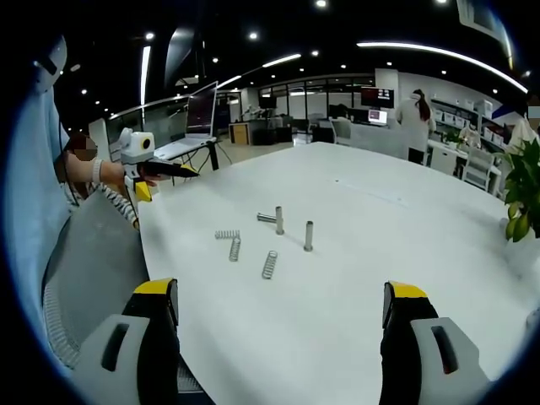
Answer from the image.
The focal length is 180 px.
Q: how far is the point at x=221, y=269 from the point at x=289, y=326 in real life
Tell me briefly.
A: 14.9 centimetres
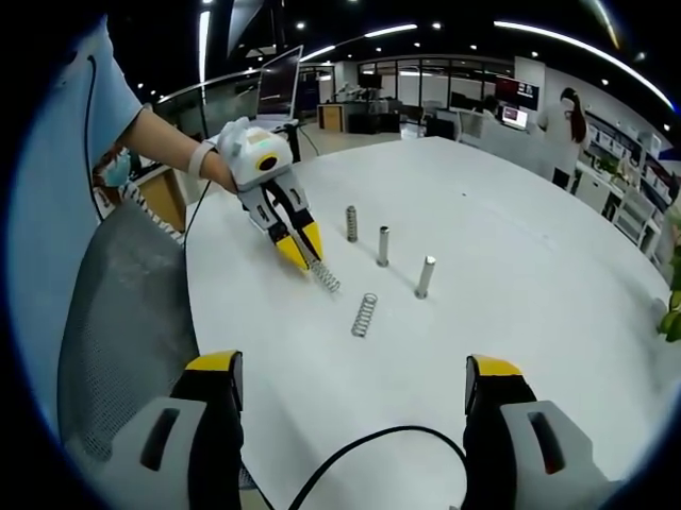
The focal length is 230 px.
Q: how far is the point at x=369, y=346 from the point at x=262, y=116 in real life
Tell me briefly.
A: 84.8 centimetres
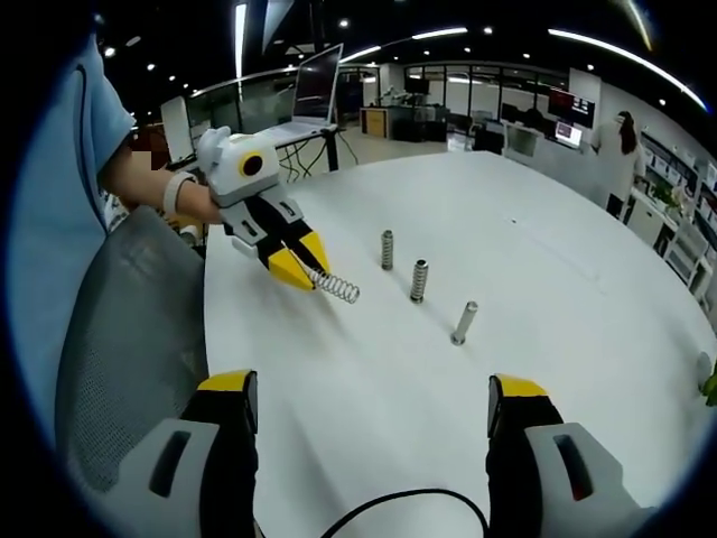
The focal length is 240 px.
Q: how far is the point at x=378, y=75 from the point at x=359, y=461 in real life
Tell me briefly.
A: 658.1 centimetres
